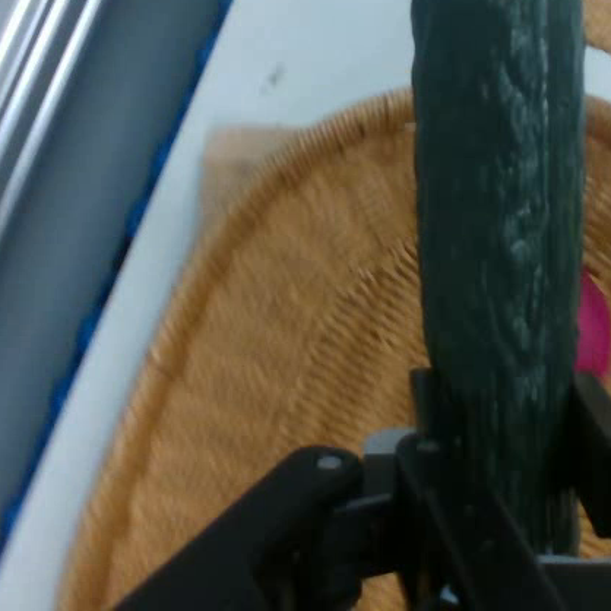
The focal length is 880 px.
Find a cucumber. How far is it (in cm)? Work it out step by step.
Pixel: (496, 12)
Opposite edges: (419, 233), (581, 227)
Apparent span = sqrt((581 - 419)^2 + (233 - 227)^2) = 162 px
Actual span ≈ 2.8 cm
Depth = focal length * actual span / apparent span = 880 * 2.8 / 162 = 15.2 cm
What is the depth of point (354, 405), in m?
0.41
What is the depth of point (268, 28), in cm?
47.4
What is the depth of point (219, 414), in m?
0.41
